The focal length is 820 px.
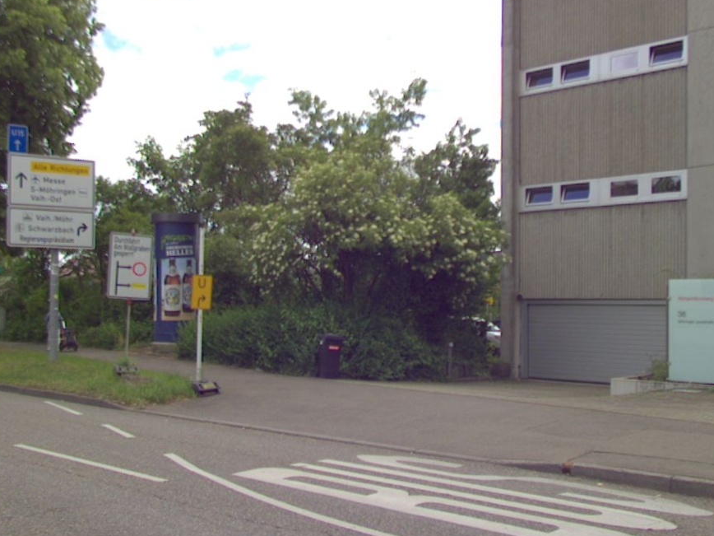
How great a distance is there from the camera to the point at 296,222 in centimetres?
1816

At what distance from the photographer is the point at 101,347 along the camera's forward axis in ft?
91.6

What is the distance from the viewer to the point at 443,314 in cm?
2150

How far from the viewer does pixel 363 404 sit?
13.3 meters

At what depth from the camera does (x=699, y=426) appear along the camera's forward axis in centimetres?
1013

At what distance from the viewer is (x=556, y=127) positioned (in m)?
22.8

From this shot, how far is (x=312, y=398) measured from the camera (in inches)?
566

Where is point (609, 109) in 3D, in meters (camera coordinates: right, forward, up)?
(6.59, 21.83, 4.01)

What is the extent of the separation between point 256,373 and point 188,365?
3350 mm

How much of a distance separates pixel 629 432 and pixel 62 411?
933cm

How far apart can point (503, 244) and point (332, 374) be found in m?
5.97

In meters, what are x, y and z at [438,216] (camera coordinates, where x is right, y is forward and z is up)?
(1.88, 19.19, 1.14)

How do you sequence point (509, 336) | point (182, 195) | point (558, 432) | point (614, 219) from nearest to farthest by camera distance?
1. point (558, 432)
2. point (614, 219)
3. point (509, 336)
4. point (182, 195)

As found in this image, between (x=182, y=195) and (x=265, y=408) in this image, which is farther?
(x=182, y=195)

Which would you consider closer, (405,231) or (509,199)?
(405,231)

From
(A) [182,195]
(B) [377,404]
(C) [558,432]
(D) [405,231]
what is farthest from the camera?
(A) [182,195]

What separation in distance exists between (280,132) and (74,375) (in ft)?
31.1

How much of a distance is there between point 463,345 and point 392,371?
497cm

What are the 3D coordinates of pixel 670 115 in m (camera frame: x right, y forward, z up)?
(7.79, 20.77, 3.67)

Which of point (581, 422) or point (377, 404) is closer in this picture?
point (581, 422)

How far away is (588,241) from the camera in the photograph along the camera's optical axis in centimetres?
2209

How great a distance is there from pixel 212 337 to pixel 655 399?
11698mm

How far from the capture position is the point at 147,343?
2746cm
